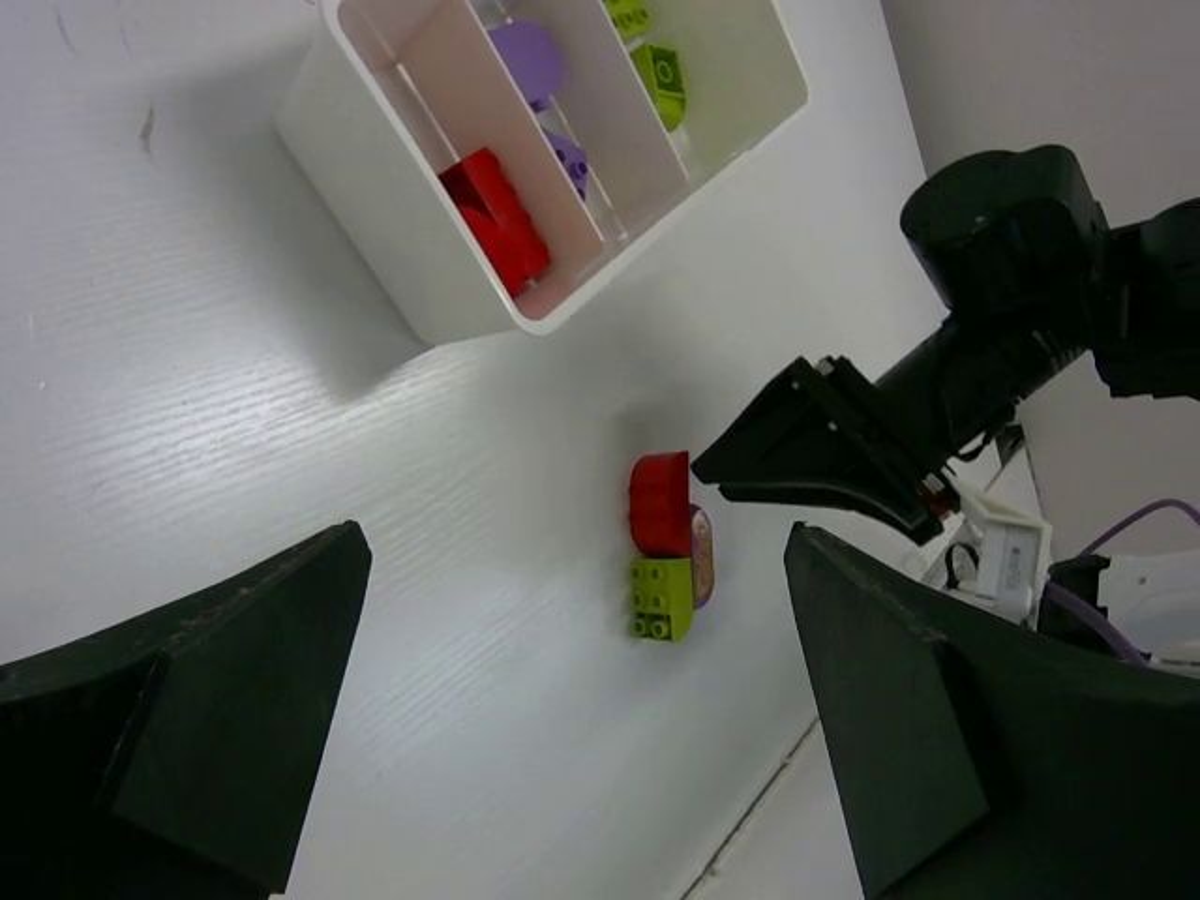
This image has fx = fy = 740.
Question: The lime green lego at (664,604) is the goal: which vertical direction on screen gets the purple lego at (527,47) there?
Answer: down

Question: Assess: is the lime green lego at (664,604) narrow enough for a finger spread of 2 centimeters? Yes or no?
Answer: no

